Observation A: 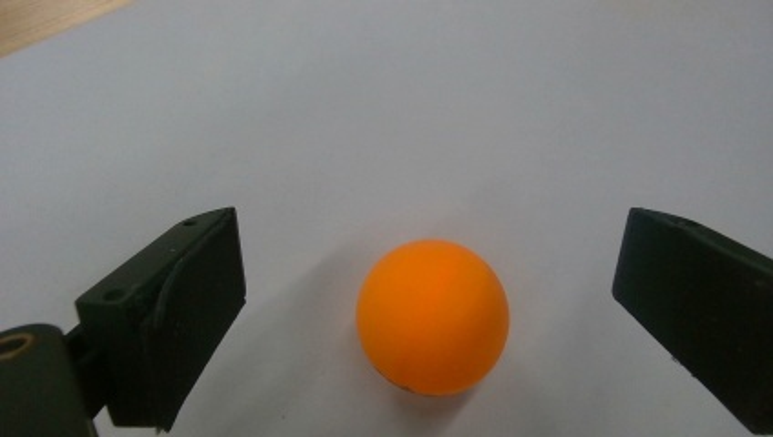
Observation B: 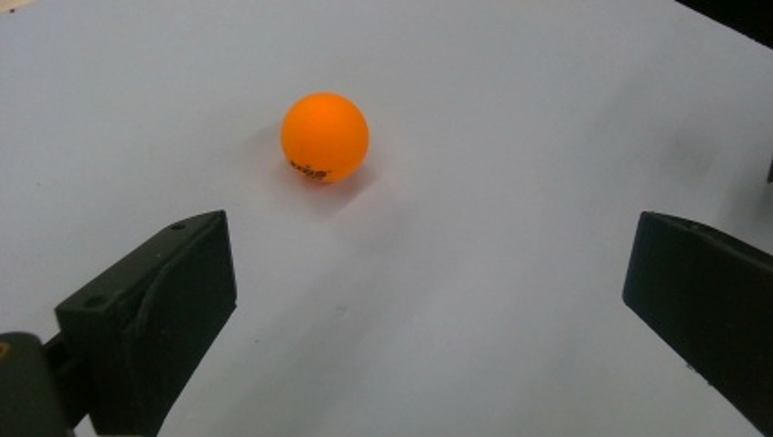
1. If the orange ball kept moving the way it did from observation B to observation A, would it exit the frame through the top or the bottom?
the bottom
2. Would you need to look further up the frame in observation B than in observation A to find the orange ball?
yes
